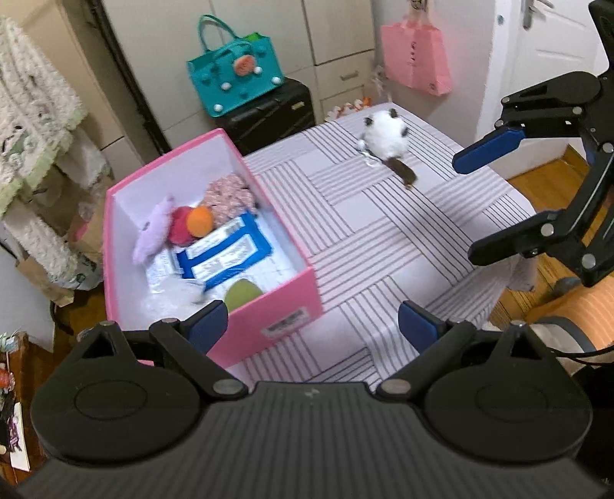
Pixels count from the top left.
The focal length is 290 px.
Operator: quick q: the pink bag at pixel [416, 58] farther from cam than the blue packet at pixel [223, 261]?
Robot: yes
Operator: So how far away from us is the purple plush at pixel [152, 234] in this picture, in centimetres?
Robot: Estimated at 35 cm.
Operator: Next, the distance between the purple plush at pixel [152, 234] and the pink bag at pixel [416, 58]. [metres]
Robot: I'd say 1.07 m.
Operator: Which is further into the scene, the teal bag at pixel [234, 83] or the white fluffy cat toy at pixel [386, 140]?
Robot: The more distant is the teal bag.
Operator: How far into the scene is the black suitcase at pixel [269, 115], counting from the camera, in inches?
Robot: It's 37 in away.
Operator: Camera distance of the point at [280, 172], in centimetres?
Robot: Estimated at 48 cm.
